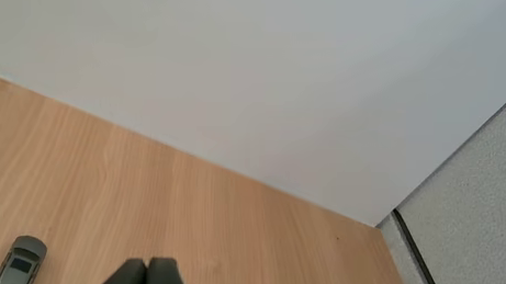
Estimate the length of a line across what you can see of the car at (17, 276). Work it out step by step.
Physical size ≈ 2.4 cm
Edges: (0, 268), (31, 283)
Size in the image = √((31 − 0)² + (283 − 268)²) = 34 px
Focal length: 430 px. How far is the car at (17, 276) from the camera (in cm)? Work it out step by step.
Depth = focal length × physical size ÷ size in the image = 430 × 2.4 ÷ 34 = 30.4 cm
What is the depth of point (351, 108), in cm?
50.3
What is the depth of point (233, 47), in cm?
45.8
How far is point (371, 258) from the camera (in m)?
0.561
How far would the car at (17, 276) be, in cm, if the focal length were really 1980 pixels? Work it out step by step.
Depth = focal length × physical size ÷ size in the image = 1980 × 2.4 ÷ 34 = 139.8 cm
